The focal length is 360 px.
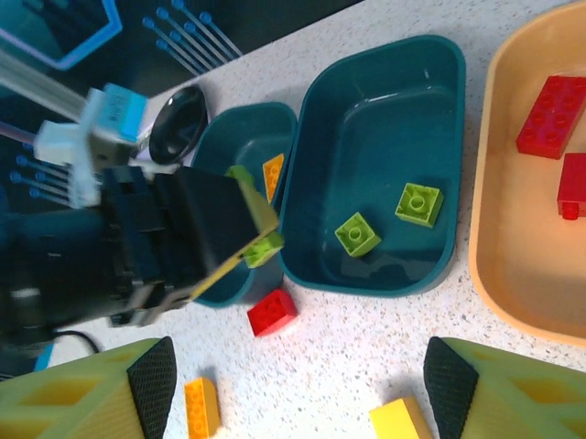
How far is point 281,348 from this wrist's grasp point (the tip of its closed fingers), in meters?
0.312

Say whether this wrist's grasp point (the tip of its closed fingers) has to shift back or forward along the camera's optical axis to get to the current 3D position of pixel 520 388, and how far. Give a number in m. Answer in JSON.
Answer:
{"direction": "back", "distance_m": 0.025}

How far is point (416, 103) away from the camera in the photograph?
0.384m

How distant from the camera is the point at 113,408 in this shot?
64 mm

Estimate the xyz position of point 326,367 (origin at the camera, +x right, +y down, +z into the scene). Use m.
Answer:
(0.032, 0.142, 0.352)

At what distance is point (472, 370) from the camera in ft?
0.230

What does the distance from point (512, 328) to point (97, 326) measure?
0.612 m

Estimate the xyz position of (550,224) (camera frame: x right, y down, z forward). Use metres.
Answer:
(0.202, 0.001, 0.279)

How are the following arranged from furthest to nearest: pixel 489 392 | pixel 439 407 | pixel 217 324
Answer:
pixel 217 324 → pixel 439 407 → pixel 489 392

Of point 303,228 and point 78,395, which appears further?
point 303,228

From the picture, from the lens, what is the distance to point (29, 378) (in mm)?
69

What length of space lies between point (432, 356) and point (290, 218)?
27.9 cm

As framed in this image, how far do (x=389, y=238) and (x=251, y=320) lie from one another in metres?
0.172

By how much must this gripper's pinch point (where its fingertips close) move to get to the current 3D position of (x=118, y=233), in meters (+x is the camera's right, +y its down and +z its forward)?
(-0.080, -0.030, 0.067)

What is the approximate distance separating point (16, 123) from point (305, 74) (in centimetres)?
61.1

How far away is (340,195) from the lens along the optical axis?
0.403 metres

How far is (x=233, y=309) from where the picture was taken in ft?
1.454

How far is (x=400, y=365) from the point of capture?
0.314m

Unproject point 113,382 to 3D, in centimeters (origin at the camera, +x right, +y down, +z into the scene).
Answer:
(-3.4, 3.0, 6.6)

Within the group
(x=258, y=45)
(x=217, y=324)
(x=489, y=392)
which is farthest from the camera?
(x=258, y=45)

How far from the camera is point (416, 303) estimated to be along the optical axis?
32.2cm

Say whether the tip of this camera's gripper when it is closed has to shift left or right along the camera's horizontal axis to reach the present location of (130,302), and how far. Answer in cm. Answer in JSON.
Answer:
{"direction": "left", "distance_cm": 7.6}

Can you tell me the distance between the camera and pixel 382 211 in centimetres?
36.7

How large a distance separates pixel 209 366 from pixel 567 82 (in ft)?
1.507

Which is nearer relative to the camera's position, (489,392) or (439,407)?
(489,392)

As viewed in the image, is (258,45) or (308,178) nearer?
(308,178)

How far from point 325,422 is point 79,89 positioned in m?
0.805
